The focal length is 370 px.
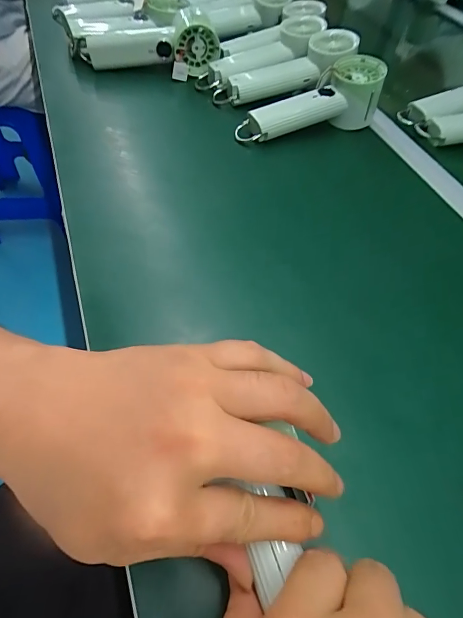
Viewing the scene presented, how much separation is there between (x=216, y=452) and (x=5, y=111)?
1.153 m

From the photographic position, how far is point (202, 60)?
51.5 cm

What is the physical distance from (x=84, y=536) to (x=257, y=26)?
0.675m

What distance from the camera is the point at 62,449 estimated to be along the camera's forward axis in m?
0.141

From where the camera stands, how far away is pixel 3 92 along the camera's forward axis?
3.131 ft

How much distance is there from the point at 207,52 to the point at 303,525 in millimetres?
570

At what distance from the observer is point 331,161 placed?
1.524 ft

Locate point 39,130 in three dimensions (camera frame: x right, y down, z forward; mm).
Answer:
(-535, -497, 1016)

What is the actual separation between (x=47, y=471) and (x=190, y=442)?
0.189ft

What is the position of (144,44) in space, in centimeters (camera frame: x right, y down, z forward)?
(-11.6, -35.3, 48.9)

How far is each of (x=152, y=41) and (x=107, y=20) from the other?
0.105 metres

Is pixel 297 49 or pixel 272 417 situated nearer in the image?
pixel 272 417

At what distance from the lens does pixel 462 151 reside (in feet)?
1.658

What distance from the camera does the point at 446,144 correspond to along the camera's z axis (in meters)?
0.475

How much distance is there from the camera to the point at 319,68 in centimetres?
48.2

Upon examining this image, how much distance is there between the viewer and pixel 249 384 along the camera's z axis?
15.8cm

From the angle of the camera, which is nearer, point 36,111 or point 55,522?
point 55,522

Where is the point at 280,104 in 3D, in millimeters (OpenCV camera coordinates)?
(59, -246, 440)

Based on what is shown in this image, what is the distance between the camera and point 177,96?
0.508 meters

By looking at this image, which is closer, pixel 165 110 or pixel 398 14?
pixel 165 110

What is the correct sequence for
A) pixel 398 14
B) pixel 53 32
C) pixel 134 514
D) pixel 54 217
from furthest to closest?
pixel 54 217 → pixel 398 14 → pixel 53 32 → pixel 134 514

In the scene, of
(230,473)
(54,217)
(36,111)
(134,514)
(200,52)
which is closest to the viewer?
(134,514)

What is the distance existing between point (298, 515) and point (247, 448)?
0.168 feet
